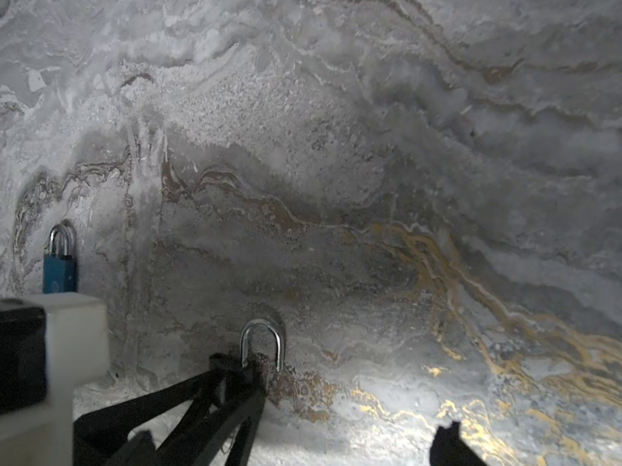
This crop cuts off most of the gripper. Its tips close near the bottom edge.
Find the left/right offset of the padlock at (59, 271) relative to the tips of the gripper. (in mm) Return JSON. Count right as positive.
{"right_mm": -206}
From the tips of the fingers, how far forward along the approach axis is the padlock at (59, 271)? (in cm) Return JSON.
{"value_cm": 20.1}
